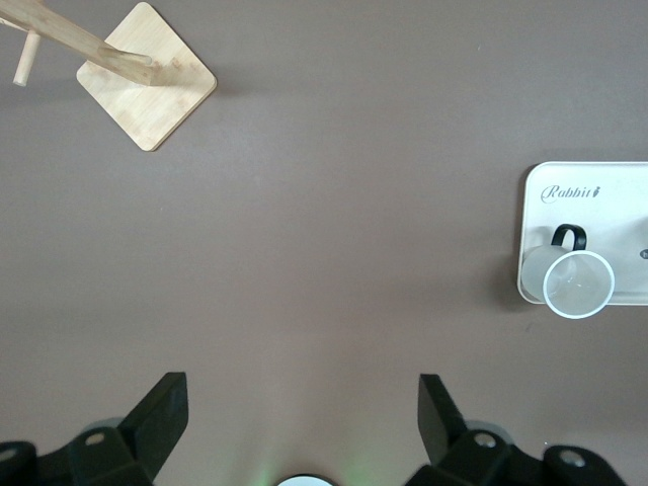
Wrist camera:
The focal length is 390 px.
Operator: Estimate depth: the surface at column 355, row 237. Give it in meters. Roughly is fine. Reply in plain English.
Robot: It's 0.63 meters away.
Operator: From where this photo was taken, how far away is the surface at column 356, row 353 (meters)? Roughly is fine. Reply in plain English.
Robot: It's 0.66 meters away.
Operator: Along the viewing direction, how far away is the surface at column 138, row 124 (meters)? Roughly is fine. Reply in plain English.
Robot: Close to 0.61 meters.
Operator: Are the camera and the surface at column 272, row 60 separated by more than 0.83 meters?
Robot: No
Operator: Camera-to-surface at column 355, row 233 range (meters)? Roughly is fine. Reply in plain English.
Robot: 0.63 meters from the camera.
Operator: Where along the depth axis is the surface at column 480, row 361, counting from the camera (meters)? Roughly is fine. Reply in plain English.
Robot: Maybe 0.65 meters.
